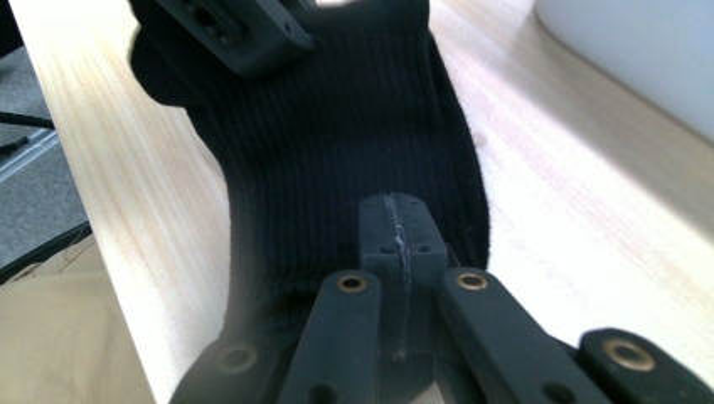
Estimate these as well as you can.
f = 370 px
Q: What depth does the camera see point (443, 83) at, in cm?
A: 11.9 cm
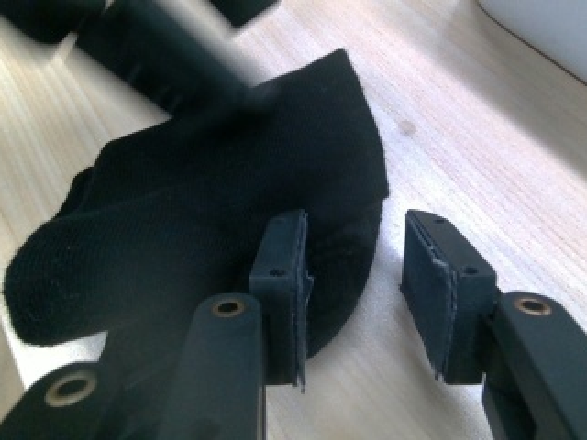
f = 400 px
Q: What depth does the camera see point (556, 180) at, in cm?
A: 12.3 cm
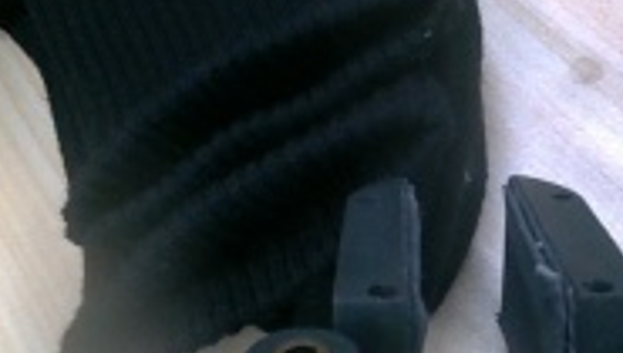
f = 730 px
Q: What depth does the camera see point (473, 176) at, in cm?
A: 11.8 cm
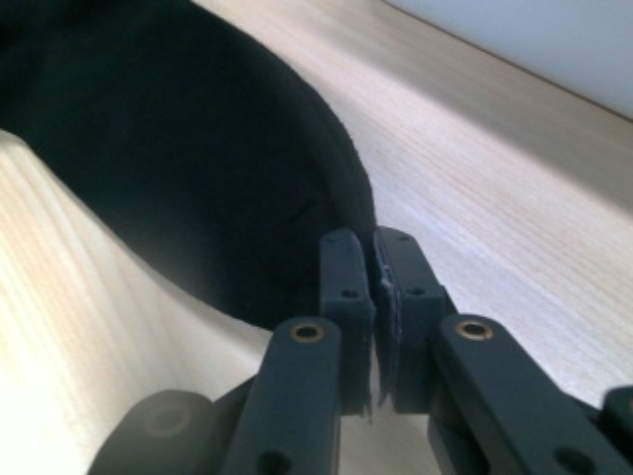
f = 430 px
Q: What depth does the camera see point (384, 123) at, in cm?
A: 15.0 cm
